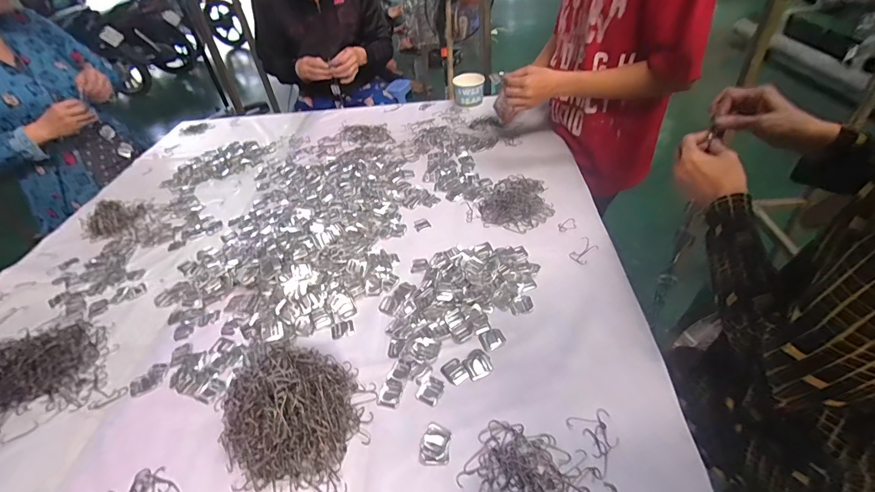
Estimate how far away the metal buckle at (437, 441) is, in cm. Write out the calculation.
Opposite edges: (434, 422), (434, 465)
Real size ≈ 5.2 cm
Size in the image = 465 − 422 = 43 px
Focal length ≈ 400 px
Depth = focal length × real size ÷ size in the image = 400 × 5.2 ÷ 43 = 48.4 cm
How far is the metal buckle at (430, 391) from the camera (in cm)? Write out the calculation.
Opposite edges: (434, 377), (422, 402)
Real size ≈ 3.8 cm
Size in the image = √((434 − 422)² + (402 − 377)²) = 28 px
Depth = focal length × real size ÷ size in the image = 400 × 3.8 ÷ 28 = 54.3 cm
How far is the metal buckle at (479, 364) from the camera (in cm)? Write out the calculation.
Opposite edges: (472, 350), (484, 377)
Real size ≈ 4.1 cm
Size in the image = √((484 − 472)² + (377 − 350)²) = 30 px
Depth = focal length × real size ÷ size in the image = 400 × 4.1 ÷ 30 = 54.7 cm
